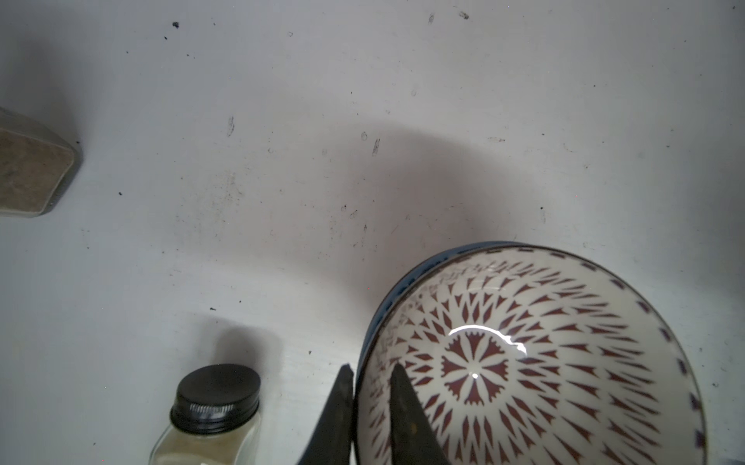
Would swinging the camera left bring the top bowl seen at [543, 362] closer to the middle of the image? no
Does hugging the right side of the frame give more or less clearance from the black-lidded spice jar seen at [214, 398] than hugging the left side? more
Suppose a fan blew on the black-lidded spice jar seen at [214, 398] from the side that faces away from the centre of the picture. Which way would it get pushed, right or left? right
